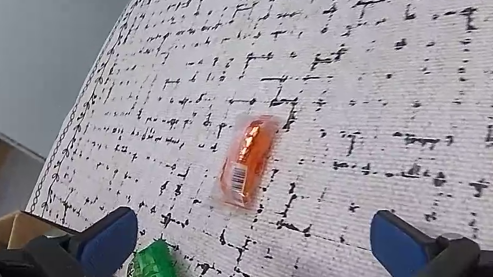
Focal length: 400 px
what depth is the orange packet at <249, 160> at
Approximately 245 millimeters
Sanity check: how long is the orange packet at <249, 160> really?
Approximately 59 millimeters
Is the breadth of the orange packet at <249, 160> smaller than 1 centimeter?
Nope
